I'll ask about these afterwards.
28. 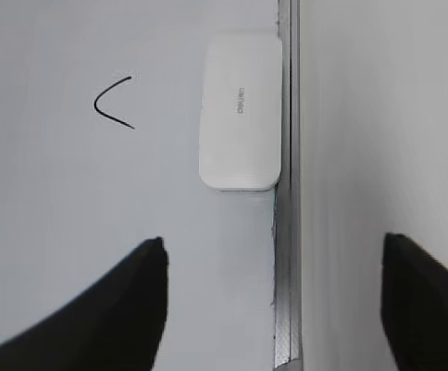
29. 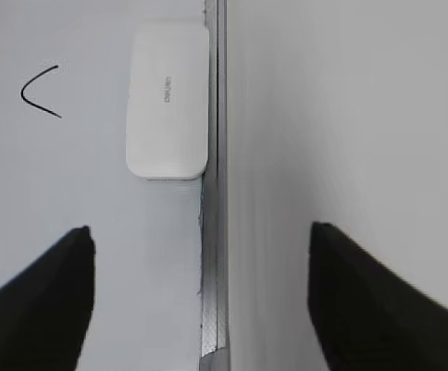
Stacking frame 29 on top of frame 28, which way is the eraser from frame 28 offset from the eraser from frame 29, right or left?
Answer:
right
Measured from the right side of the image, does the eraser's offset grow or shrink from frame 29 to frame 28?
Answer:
shrink
